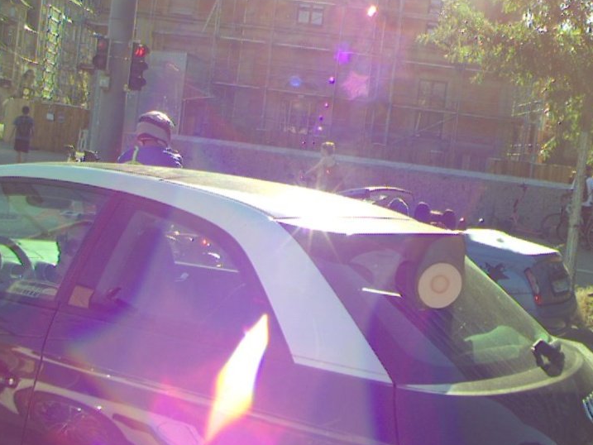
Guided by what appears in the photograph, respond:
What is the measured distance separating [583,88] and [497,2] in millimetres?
1654

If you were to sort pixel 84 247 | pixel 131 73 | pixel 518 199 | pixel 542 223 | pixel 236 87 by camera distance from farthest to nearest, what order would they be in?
1. pixel 236 87
2. pixel 518 199
3. pixel 542 223
4. pixel 131 73
5. pixel 84 247

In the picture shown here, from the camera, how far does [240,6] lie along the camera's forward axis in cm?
3826

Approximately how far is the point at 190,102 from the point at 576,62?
21412mm

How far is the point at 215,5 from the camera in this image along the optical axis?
37.5 m

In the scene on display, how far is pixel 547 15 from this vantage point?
31.8 ft

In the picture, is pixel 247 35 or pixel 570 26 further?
pixel 247 35

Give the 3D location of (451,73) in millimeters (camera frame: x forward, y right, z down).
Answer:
(38196, 7371, -6815)

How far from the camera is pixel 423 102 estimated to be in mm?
43473

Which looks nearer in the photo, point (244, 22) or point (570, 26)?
point (570, 26)

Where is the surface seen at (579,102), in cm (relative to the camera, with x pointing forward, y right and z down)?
(1069, 375, -153)

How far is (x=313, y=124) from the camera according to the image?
1735 inches

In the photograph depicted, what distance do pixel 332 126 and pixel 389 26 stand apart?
17.8 ft

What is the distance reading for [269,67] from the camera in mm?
37048

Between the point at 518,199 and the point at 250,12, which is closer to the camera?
the point at 518,199

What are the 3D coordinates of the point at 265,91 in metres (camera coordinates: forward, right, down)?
(36.77, -1.37, -5.76)

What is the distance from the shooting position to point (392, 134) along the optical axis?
38535 millimetres

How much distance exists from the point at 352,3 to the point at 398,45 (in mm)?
2855

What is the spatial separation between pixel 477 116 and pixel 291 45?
359 inches

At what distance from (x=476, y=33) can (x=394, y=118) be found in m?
28.6

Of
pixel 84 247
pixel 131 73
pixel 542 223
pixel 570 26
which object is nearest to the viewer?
pixel 84 247

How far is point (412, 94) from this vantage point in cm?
3801

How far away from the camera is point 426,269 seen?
251 cm
